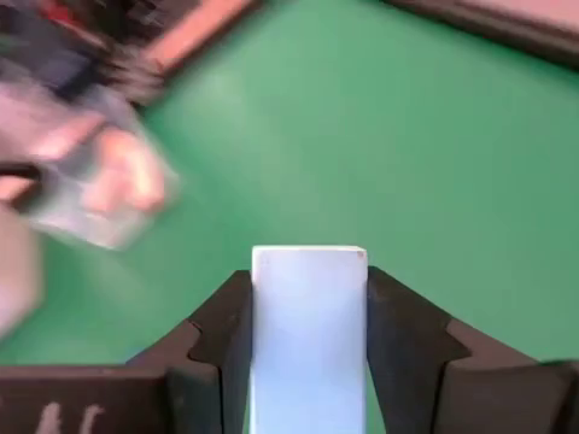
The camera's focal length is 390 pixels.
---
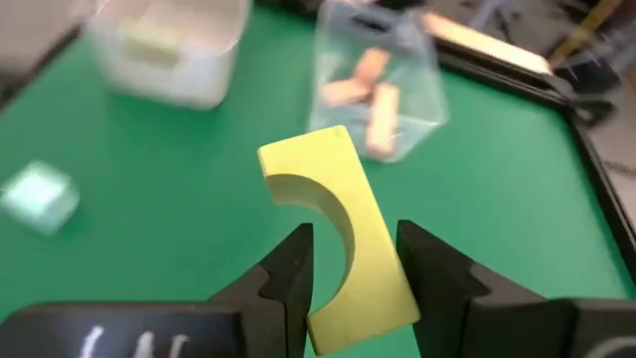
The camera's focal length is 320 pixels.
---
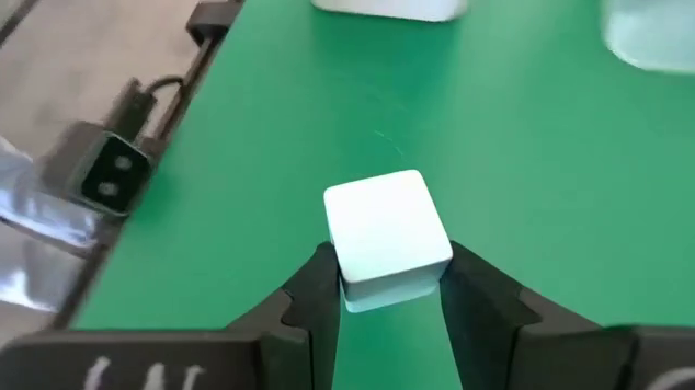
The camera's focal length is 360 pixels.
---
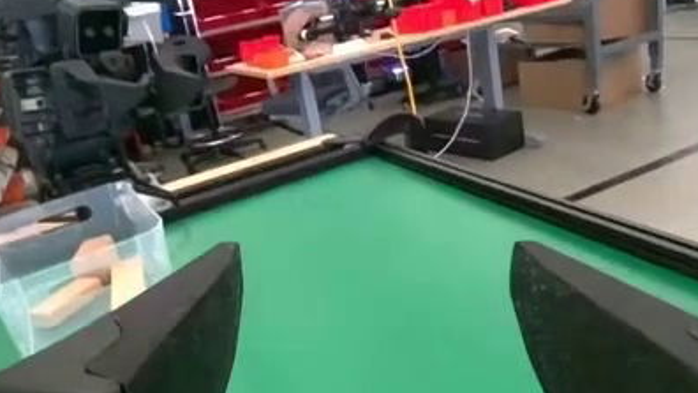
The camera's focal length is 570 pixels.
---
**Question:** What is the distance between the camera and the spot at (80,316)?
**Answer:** 0.427 m

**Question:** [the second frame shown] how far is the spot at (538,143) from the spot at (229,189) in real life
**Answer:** 0.472 m

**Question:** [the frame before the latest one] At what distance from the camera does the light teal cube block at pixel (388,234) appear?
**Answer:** 0.094 m

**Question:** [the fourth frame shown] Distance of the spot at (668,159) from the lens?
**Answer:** 2.642 m

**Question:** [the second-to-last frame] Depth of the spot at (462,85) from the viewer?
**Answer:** 0.246 m

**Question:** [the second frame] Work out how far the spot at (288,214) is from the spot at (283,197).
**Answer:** 0.205 m

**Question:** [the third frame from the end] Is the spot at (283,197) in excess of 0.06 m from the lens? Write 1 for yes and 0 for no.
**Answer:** 1

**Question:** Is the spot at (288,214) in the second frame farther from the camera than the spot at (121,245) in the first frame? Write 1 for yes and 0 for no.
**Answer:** 0

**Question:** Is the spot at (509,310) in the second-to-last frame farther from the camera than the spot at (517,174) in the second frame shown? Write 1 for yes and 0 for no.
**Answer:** 0

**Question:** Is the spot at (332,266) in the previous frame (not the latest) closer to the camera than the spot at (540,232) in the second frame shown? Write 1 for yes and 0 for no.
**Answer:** 1

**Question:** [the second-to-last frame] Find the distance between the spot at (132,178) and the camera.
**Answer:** 0.227 m

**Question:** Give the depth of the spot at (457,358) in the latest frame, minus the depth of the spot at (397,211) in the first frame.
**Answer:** 0.072 m

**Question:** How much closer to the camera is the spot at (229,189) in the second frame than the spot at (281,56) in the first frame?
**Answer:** 0.185 m

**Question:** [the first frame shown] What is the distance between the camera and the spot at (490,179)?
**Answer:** 0.277 m

